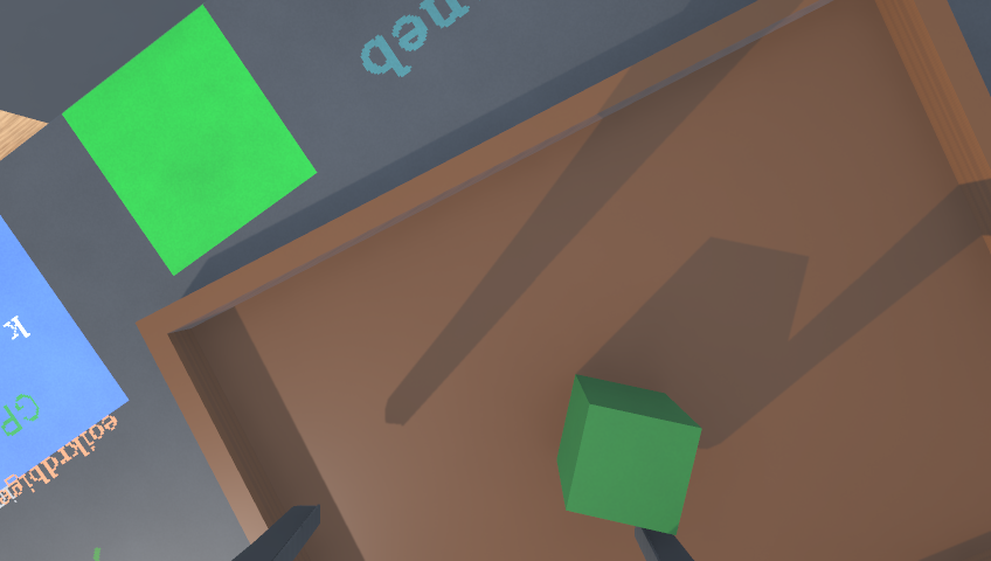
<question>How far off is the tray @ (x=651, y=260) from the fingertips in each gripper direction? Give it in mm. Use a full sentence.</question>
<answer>The move is 53 mm right, 76 mm up and 12 mm forward.</answer>
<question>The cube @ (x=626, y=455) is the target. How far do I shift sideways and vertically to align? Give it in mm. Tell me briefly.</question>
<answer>Shift it 39 mm right and 26 mm up.</answer>
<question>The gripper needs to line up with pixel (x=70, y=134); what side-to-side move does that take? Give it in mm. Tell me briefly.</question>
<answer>Estimate: 136 mm left.</answer>
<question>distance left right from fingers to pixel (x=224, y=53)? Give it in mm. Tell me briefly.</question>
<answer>82 mm left, approximately.</answer>
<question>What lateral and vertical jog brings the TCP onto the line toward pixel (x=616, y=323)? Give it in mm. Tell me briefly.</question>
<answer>Shift 43 mm right and 56 mm up.</answer>
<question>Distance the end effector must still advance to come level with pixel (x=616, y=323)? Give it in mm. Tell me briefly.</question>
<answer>13 mm along the approach axis.</answer>
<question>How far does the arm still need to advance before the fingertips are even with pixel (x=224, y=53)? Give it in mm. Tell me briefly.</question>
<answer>17 mm more.</answer>
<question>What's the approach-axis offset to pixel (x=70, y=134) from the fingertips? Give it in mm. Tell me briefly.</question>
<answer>About 19 mm.</answer>
